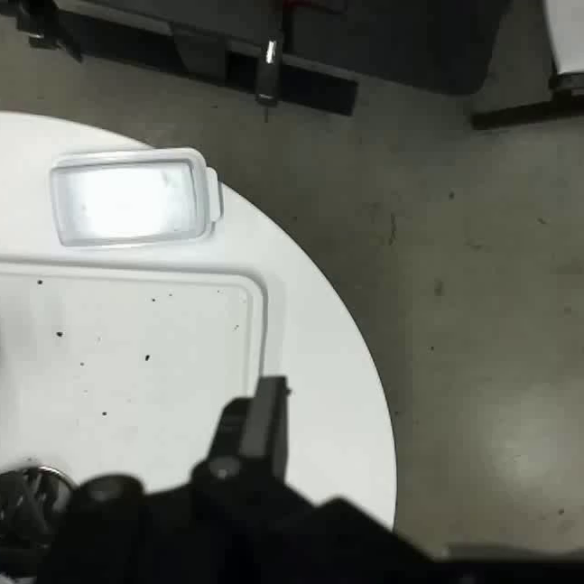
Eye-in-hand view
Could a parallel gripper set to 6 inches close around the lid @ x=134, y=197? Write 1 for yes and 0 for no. 1
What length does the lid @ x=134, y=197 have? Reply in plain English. In the real world, the longest dimension of the lid @ x=134, y=197 is about 6.6 inches.
